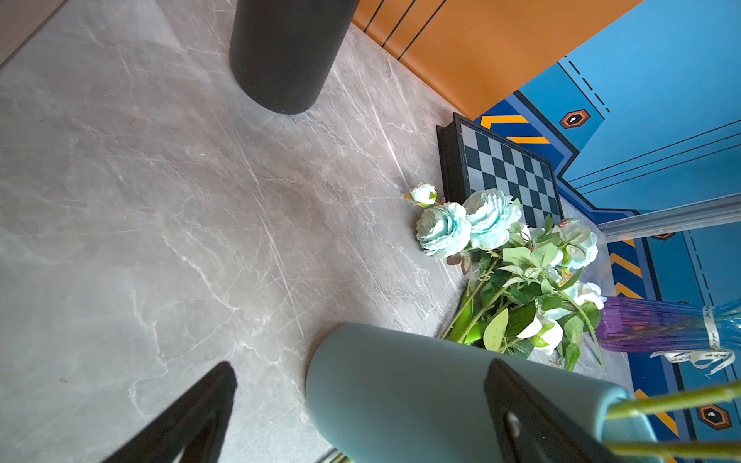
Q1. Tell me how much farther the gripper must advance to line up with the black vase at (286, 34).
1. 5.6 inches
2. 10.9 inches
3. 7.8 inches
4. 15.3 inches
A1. 3

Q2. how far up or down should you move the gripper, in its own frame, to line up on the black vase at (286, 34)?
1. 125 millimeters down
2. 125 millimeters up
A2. 2

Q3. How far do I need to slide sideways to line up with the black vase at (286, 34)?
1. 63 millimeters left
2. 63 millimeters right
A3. 1

